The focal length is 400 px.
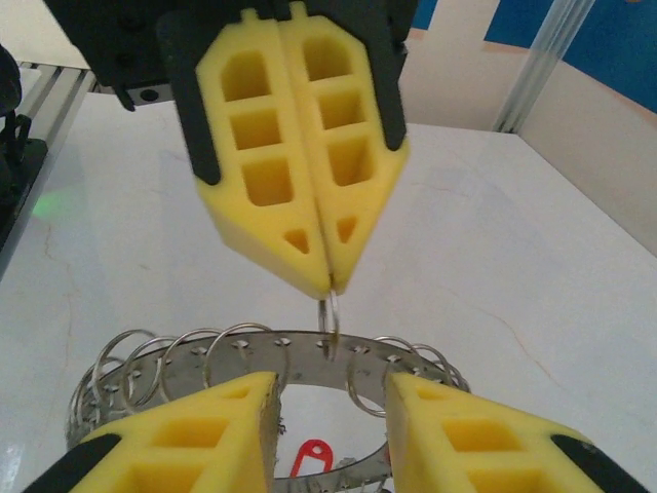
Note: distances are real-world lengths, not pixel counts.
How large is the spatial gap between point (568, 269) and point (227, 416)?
0.481 metres

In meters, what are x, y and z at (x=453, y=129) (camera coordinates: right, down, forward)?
(0.218, -0.200, 0.690)

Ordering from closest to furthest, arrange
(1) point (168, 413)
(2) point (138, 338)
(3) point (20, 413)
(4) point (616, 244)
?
(1) point (168, 413)
(3) point (20, 413)
(2) point (138, 338)
(4) point (616, 244)

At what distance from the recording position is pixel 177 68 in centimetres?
8.8

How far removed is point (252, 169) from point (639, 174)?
670mm

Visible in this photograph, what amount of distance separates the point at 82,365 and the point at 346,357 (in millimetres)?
222

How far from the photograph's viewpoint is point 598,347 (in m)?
0.371

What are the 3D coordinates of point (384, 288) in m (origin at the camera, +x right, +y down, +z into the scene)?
(0.053, 0.038, 0.371)

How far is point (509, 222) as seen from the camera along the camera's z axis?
1.649ft

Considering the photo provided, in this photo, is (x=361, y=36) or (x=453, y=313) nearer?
(x=361, y=36)

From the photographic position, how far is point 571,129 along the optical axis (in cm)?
67.6

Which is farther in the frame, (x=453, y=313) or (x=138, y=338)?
(x=453, y=313)

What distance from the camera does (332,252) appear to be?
0.094 m

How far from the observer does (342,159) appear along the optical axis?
0.324ft

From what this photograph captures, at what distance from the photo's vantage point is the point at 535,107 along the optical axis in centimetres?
75.1

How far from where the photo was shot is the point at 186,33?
0.089m

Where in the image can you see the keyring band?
(277,352)

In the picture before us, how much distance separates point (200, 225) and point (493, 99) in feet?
2.075
